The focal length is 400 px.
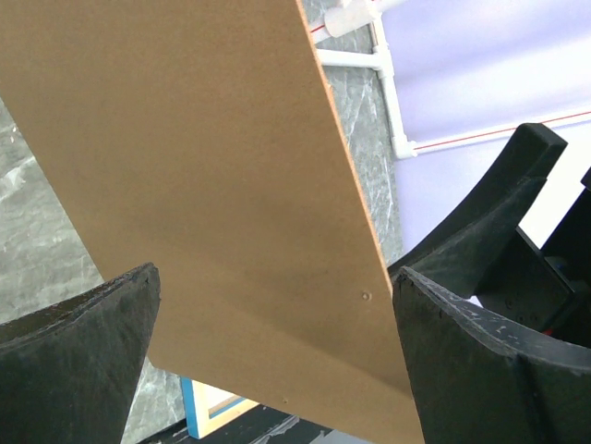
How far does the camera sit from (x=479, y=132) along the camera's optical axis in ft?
2.589

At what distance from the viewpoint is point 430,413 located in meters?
0.109

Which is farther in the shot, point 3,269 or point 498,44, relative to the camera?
point 498,44

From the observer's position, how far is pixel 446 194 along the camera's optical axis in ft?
2.806

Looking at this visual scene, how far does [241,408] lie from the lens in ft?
1.513

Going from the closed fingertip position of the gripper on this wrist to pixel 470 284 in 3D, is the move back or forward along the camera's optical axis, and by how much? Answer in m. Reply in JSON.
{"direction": "forward", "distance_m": 0.064}

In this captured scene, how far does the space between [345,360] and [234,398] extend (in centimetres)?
31.1

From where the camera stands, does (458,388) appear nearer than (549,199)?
Yes

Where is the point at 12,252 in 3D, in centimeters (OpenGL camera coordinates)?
(-23.1, -2.5, -32.0)

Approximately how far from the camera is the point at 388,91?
33.07 inches

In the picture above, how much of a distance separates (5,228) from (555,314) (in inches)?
14.99

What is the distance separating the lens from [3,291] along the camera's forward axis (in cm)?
31.4

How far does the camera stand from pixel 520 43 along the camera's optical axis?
748mm

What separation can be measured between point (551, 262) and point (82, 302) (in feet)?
0.628

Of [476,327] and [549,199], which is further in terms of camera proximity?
[549,199]

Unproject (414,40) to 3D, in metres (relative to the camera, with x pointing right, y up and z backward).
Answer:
(0.261, 0.399, -0.878)

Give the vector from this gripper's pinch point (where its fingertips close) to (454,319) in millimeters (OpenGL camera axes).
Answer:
(45, -4, 56)

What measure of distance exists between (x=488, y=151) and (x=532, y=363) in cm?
82.6

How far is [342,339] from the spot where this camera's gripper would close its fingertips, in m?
0.074

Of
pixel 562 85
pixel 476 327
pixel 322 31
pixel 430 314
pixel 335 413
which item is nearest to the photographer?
pixel 476 327

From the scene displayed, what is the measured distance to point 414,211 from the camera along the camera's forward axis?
904 mm

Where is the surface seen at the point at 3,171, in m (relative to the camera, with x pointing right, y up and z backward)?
(-0.239, 0.041, -0.320)

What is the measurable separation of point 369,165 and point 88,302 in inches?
28.73

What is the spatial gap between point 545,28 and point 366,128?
36.1 cm

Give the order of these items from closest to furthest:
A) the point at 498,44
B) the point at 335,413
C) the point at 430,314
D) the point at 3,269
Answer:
the point at 430,314 → the point at 335,413 → the point at 3,269 → the point at 498,44

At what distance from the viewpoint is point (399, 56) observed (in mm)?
903

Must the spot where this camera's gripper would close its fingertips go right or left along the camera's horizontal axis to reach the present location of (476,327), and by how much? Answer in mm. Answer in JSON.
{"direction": "right", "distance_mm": 47}
